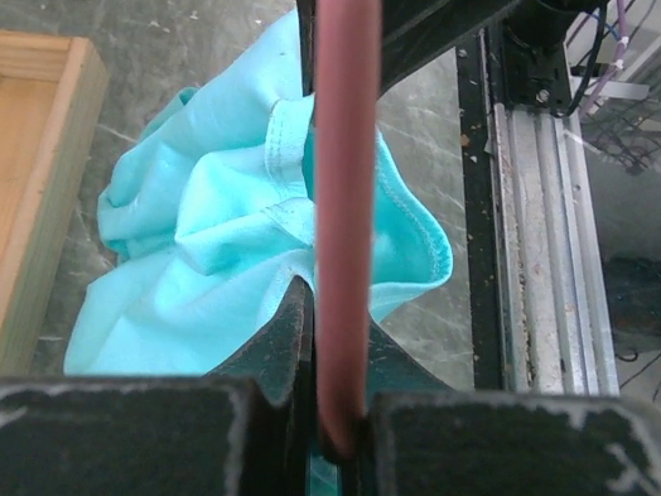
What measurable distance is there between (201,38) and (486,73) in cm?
30.3

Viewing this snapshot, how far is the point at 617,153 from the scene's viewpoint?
3.200ft

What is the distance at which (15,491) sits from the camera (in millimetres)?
31

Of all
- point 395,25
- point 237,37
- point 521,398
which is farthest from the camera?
point 237,37

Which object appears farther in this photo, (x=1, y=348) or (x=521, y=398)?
(x=1, y=348)

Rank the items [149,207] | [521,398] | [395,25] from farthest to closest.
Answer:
[149,207] > [395,25] > [521,398]

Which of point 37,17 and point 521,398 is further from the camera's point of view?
point 37,17

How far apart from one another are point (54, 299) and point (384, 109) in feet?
1.12

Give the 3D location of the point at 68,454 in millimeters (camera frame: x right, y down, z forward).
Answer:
(-17, 13, 32)

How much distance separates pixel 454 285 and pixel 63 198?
1.110 feet

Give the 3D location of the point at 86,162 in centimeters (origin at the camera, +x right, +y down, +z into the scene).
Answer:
(-22.0, -7.7, 44.2)

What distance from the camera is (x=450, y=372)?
405mm

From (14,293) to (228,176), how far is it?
0.759 ft

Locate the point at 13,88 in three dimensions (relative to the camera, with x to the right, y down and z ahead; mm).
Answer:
(-297, -149, 455)

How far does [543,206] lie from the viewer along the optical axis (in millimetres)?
466

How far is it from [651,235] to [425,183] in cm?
68.8

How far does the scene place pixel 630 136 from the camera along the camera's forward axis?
991 mm

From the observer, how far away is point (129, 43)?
490 mm

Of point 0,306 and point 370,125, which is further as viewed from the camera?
point 0,306

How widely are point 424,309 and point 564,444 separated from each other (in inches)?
15.58

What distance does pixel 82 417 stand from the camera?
0.03 meters

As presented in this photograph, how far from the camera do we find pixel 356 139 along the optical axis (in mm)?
57

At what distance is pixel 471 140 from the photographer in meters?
0.50
